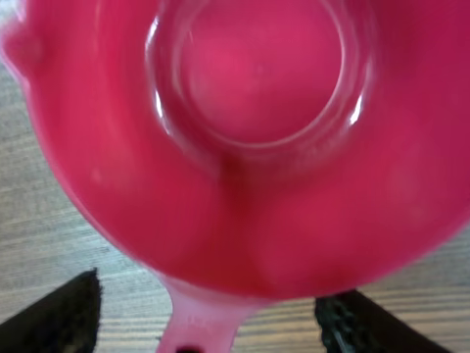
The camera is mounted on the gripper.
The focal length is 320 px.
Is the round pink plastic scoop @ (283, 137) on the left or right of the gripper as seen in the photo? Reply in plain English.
To reach the round pink plastic scoop @ (283, 137), the hand has to go right.

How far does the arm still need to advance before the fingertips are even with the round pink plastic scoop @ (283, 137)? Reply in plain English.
The along-axis distance from the fingertips to the round pink plastic scoop @ (283, 137) works out to 0.029 m.

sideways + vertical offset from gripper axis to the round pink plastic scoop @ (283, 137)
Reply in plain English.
To center the round pink plastic scoop @ (283, 137) on the tool axis, the gripper moves 0.023 m to the right and 0.038 m up.

